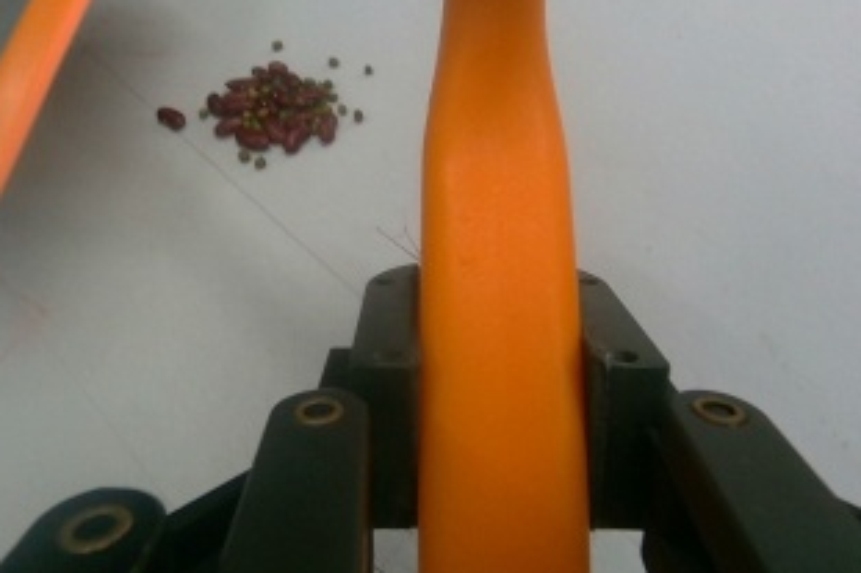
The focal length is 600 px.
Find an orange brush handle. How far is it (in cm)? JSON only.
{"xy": [505, 469], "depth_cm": 7.7}
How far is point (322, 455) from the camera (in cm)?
6.4
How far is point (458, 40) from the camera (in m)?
0.102
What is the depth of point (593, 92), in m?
0.269
